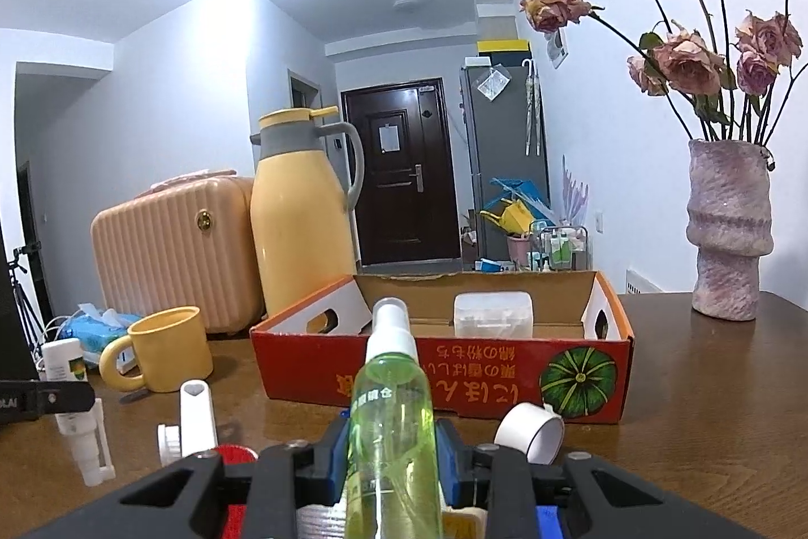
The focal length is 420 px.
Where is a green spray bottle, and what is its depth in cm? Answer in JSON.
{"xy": [394, 428], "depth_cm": 12.8}
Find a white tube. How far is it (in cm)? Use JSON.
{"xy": [67, 365], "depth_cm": 20.3}
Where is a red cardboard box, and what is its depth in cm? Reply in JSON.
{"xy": [441, 373], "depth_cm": 32.9}
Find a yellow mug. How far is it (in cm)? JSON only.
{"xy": [165, 349], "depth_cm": 43.3}
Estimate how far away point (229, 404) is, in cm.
40.9
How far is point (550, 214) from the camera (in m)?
2.187
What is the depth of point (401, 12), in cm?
335.3
